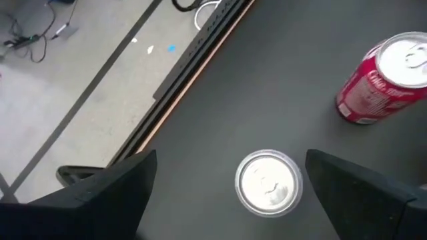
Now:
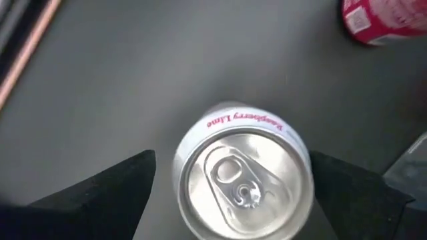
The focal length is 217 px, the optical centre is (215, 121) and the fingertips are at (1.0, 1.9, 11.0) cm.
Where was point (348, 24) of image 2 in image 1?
[341, 112]
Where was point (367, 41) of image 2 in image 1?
[355, 121]
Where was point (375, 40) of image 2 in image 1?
[359, 120]
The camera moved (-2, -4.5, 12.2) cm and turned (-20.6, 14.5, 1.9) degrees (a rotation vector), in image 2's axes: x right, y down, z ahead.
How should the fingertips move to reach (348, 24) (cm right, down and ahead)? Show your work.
In image 1: (341, 112)
Lens distortion: small
Corrected for the turn = (341, 112) rotated by (20.6, -14.5, -1.9) degrees = (281, 31)
Disparity in x = 281 - 348 = -67 px
Pixels from centre = 281 - 215 = 66 px
Depth = (focal length × move right - pixels from centre × move ahead) / disparity = (217 × (-2) - 66 × 12.2) / (-67) = (-434 - 805.2) / (-67) = -1239.2 / (-67) = 18.5 cm
Right of the camera ≈ 11.5 cm
Down from the camera ≈ -8.5 cm
Offset = (right, down, depth) - fingertips = (11.5, -8.5, 18.5) - (1.0, 1.9, 11.0) = (10.5, -10.4, 7.5) cm
If I closed now, would that point be between the fingertips? no
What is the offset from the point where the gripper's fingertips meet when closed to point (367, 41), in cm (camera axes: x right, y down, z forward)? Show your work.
In image 1: (355, 121)
Lens distortion: small
Corrected for the turn = (355, 121) rotated by (20.6, -14.5, -1.9) degrees = (292, 40)
Disparity in x = 292 - 367 = -75 px
Pixels from centre = 292 - 215 = 77 px
Depth = (focal length × move right - pixels from centre × move ahead) / disparity = (217 × (-2) - 77 × 12.2) / (-75) = (-434 - 939.4) / (-75) = -1373.4 / (-75) = 18.3 cm
Right of the camera ≈ 13.0 cm
Down from the camera ≈ -6.9 cm
Offset = (right, down, depth) - fingertips = (13.0, -6.9, 18.3) - (1.0, 1.9, 11.0) = (12.0, -8.8, 7.3) cm
If I closed now, would that point be between the fingertips? no
